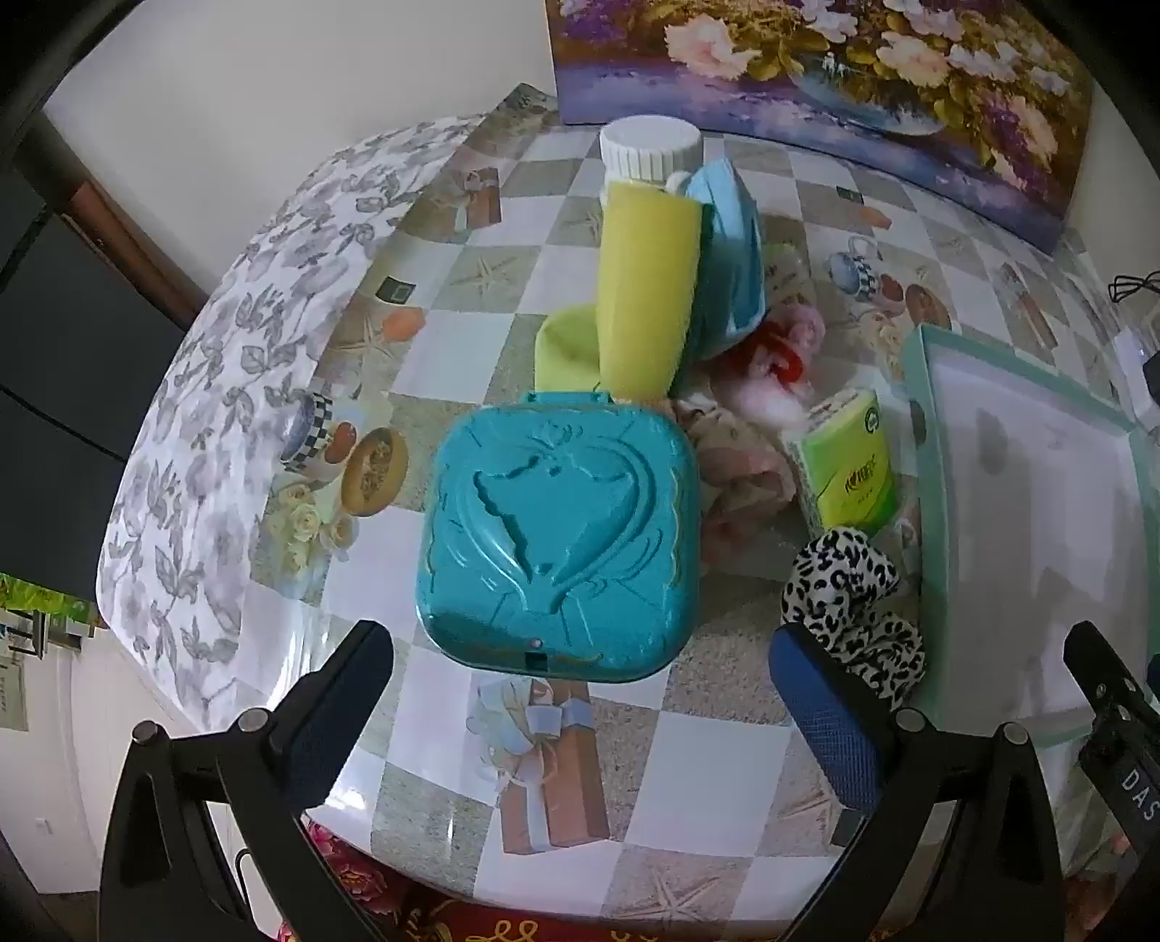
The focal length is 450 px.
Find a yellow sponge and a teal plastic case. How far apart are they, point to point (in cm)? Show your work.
Yellow sponge: at (650, 243), depth ≈ 11.7 cm
Teal plastic case: at (557, 564), depth ≈ 11.5 cm
Difference across the image ≈ 9.8 cm
Depth difference = 11.7 − 11.5 = 0.2 cm
Straight-line distance = √(difference across the image² + depth difference²) = √(9.8² + 0.2²) = 9.8 cm
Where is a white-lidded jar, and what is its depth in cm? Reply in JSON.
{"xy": [658, 151], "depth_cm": 15.3}
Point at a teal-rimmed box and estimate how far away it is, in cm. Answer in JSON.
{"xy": [940, 544], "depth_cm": 15.4}
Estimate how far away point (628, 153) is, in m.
0.158
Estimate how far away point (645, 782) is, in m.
0.165
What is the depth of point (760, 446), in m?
0.156
